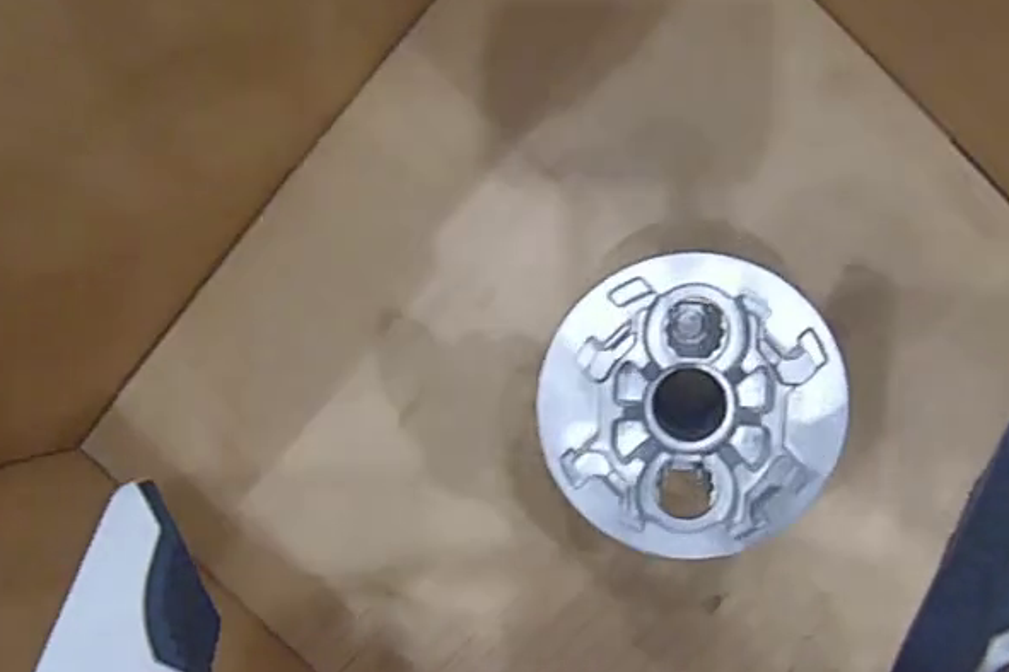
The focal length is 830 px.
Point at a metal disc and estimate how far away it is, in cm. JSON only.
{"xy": [695, 403], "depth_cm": 15.7}
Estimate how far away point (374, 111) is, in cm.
20.4
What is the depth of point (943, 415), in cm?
20.5
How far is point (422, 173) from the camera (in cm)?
20.6
